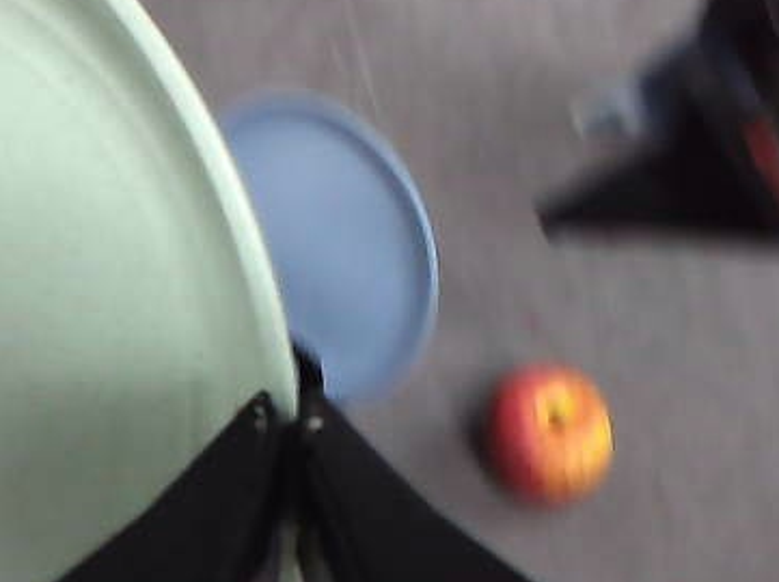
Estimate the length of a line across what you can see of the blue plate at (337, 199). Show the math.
Real size ≈ 18.4 cm
Opposite edges: (299, 93), (395, 381)
Size in pixels = √((395 - 299)² + (381 - 93)²) = 304 px
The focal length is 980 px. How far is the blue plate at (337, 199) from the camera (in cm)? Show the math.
Depth = focal length × real size / size in pixels = 980 × 18.4 / 304 = 59.3 cm
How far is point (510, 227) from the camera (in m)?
0.728
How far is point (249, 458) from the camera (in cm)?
10.9
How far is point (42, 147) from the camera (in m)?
0.156
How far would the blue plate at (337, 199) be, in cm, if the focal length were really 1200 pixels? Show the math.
Depth = focal length × real size / size in pixels = 1200 × 18.4 / 304 = 72.6 cm
